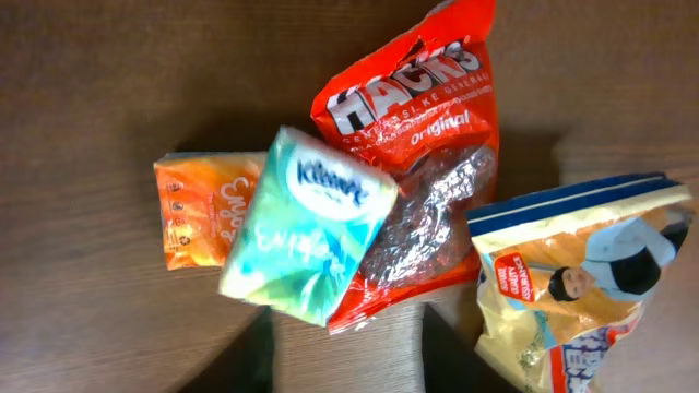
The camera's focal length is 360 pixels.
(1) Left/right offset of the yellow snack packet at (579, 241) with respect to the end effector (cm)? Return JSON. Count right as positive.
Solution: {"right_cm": 12.0}
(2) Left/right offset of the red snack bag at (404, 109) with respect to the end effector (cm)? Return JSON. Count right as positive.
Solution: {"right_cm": 2.5}
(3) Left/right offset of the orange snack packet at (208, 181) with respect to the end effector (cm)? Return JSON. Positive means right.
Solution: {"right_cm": -5.9}
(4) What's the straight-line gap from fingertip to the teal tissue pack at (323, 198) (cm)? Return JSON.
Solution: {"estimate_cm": 5.4}
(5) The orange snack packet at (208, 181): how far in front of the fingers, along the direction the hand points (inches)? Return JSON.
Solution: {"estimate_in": 2.6}
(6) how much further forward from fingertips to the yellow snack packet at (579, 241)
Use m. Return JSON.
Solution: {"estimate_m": 0.084}
